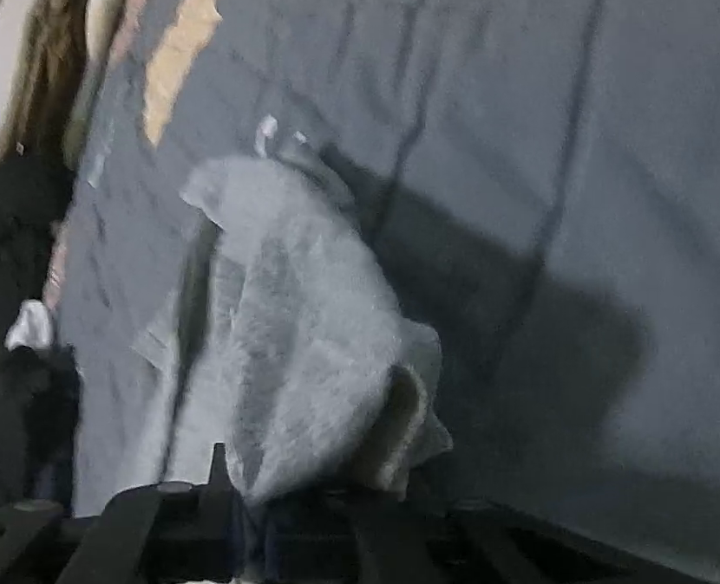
The camera sees the spot at (x=139, y=96) at a depth of 0.76 metres.
The distance between the lens and the spot at (x=253, y=153) is 0.36 metres.
The distance separating the spot at (x=645, y=54) and the spot at (x=710, y=321) is roughly 0.07 metres.
